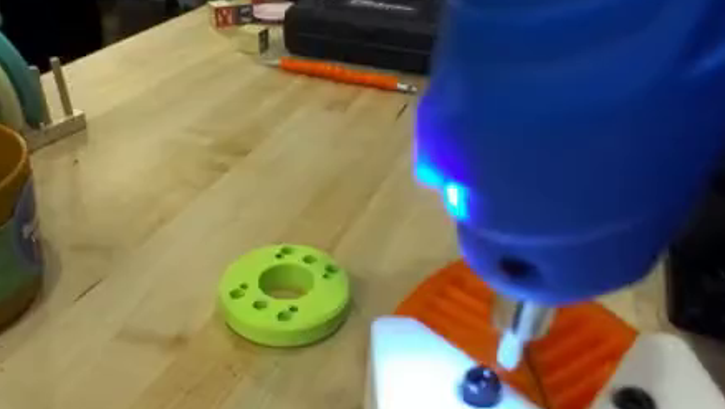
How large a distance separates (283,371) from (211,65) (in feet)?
1.751

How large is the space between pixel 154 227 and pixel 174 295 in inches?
3.47

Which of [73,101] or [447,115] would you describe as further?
[73,101]

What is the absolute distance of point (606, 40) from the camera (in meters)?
0.088

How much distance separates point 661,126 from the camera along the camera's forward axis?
0.305ft

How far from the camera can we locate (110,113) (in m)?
0.651

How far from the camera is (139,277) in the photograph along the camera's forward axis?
42.7 cm

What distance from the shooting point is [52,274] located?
422mm

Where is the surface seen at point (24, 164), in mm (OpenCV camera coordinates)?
(-201, -23, 355)

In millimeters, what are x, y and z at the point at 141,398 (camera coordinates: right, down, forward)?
(-127, 111, 337)

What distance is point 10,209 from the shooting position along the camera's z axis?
1.126 feet

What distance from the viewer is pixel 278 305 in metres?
0.383

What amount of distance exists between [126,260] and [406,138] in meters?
0.323

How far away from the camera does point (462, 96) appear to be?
3.99 inches

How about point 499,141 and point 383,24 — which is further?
point 383,24

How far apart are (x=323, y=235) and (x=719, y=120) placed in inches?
15.67

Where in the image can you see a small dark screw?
(480, 388)

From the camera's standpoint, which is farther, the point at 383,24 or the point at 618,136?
the point at 383,24
